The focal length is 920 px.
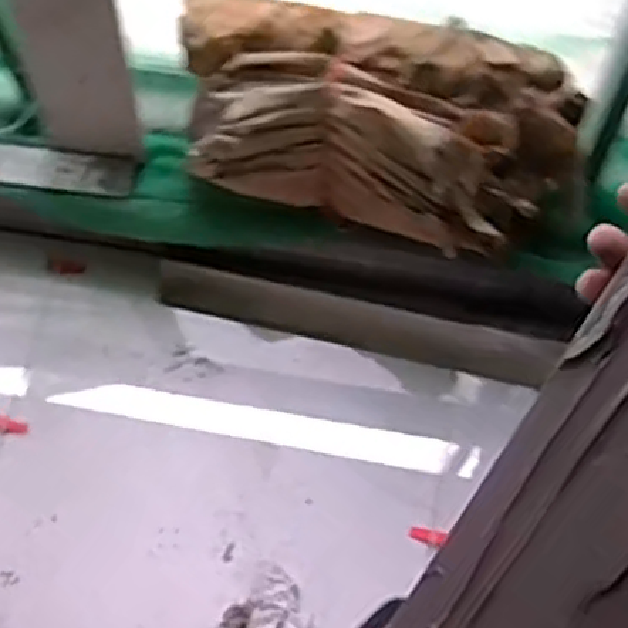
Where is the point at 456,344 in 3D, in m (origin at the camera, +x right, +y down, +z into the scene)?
(0.255, 0.055, 1.642)

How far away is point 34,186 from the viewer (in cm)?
159.1

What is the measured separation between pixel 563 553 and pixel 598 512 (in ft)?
0.090

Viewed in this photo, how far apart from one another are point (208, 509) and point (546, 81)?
85.1 centimetres

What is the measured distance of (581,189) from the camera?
144.4 cm

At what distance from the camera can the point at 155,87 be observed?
1.631 m

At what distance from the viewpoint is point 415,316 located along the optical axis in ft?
5.355

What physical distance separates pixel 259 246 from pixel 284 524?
47.4 cm

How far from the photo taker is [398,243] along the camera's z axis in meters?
1.552

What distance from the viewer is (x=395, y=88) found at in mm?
1329

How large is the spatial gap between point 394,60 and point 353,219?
0.281 meters

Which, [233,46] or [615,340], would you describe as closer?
[615,340]

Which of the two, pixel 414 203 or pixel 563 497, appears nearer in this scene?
pixel 563 497

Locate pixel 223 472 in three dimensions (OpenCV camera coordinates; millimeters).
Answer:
(-152, 266, 1543)

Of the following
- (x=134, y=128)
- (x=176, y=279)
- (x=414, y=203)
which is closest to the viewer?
(x=414, y=203)

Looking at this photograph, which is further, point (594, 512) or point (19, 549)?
point (19, 549)

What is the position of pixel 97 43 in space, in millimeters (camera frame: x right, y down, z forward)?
(-324, -405, 1381)

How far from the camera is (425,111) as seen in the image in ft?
4.322

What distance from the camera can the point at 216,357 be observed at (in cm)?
262.2

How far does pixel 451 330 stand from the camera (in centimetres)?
162.8

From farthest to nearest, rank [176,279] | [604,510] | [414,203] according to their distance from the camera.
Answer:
1. [176,279]
2. [414,203]
3. [604,510]

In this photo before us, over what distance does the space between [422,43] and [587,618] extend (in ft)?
3.390

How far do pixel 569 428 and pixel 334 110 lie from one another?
962 mm
